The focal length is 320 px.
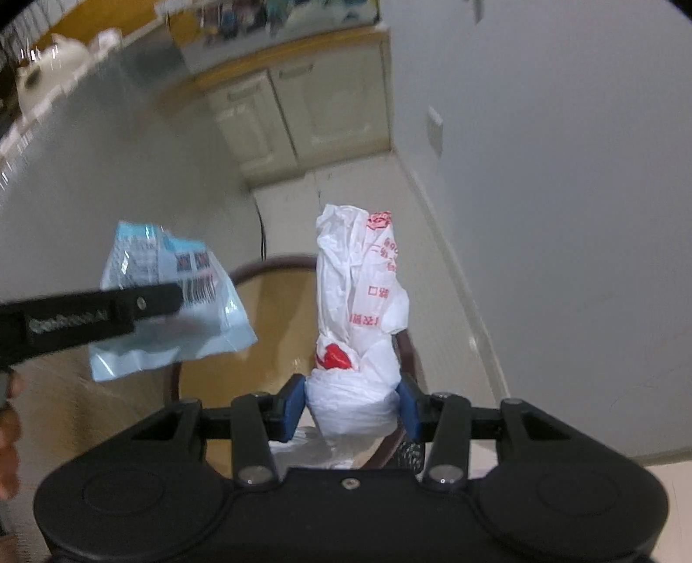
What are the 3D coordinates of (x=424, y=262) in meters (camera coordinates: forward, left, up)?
(0.915, -0.224, 0.055)

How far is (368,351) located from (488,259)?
1.902 feet

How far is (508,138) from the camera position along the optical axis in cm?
41.6

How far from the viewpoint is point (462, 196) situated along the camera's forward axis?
673 millimetres

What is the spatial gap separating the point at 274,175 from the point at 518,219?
3.014 feet

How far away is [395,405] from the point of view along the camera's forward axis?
0.12 metres

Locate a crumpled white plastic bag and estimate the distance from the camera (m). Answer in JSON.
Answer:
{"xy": [359, 303], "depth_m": 0.141}

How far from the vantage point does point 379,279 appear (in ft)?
0.47

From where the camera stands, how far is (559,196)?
0.34 meters

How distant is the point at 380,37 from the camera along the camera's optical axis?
760 mm

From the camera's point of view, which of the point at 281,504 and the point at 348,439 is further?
the point at 348,439

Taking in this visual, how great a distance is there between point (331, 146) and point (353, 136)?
0.277ft

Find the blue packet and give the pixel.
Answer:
(172,338)

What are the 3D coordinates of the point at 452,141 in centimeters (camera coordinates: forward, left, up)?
(62.9, -22.7, 30.4)

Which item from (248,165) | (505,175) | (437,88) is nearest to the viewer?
(505,175)

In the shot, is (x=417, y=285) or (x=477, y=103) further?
(x=417, y=285)

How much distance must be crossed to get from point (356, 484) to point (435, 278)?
0.87 meters

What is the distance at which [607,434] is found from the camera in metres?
0.29

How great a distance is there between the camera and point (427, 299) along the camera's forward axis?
85.9cm
